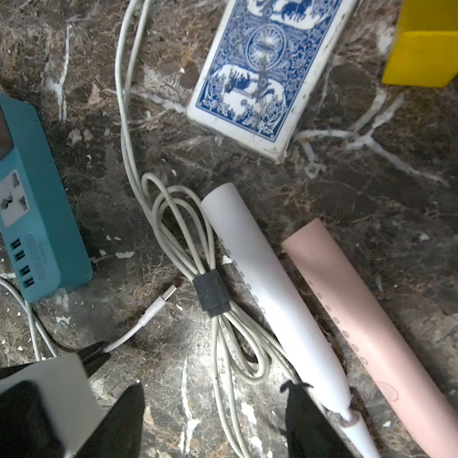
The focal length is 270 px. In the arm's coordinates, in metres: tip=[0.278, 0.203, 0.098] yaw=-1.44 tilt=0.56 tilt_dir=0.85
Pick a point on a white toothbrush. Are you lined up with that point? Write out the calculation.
White toothbrush: at (272, 290)
Where the gripper would land: (264, 321)
Error right in the image ≈ 0.008 m
Error up in the image ≈ 0.024 m
Image right, in the arm's axes = (cos(yaw), sin(yaw)) = (cos(-1.44), sin(-1.44)) = (0.130, -0.991)
Image up, in the arm's axes = (-sin(yaw), cos(yaw)) = (0.991, 0.130)
Move = error right × image right + error up × image up = 0.008 × (0.130, -0.991) + 0.024 × (0.991, 0.130) = (0.025, -0.005) m
Goal = tip + move = (0.278, 0.203) + (0.025, -0.005) = (0.303, 0.198) m
Distance to move = √(0.025² + (-0.005)²) = 0.025 m
Lined up (within 0.02 m)? 0.025 ≥ 0.02, so no
